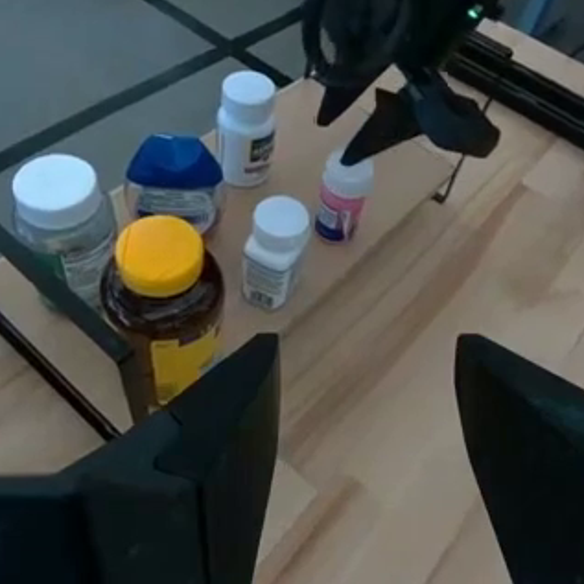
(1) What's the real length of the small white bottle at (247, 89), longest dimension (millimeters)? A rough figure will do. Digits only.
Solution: 100
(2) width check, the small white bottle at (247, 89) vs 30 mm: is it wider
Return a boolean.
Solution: true
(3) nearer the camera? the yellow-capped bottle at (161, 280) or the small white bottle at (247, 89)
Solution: yellow-capped bottle
